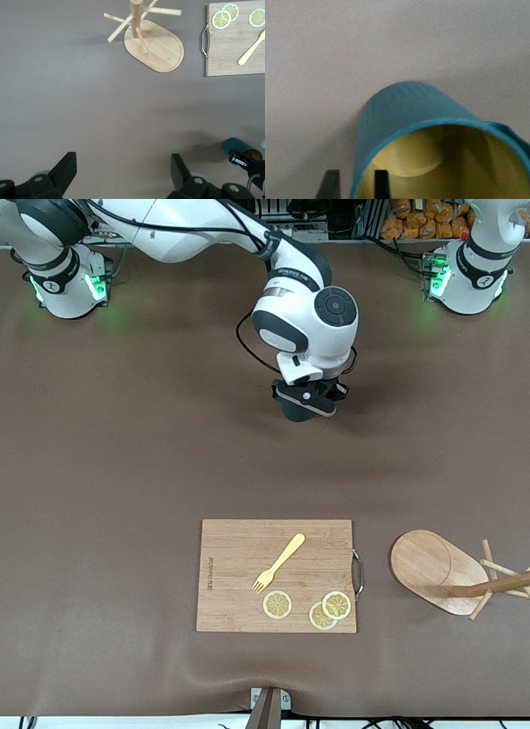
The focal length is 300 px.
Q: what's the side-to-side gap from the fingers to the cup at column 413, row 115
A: Right: 2.8 cm.
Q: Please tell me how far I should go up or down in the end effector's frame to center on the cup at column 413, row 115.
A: Up: 4.4 cm.
